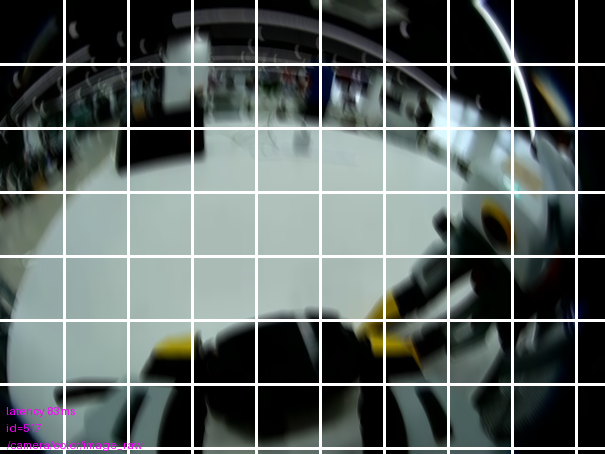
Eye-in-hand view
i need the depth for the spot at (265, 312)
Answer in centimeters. 16.4 centimetres.
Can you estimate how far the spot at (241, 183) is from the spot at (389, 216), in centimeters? About 26.2 centimetres, straight-line.
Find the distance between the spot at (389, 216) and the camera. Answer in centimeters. 32.1 centimetres, roughly.
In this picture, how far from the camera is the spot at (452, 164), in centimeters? Close to 360.3 centimetres.
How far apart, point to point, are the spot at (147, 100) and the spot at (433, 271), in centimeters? I get 634.7 centimetres.
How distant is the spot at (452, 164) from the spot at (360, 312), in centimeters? Somewhere around 561.6 centimetres.
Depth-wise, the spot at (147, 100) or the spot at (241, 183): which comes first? The spot at (241, 183), I think.
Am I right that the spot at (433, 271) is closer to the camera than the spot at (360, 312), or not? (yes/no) yes
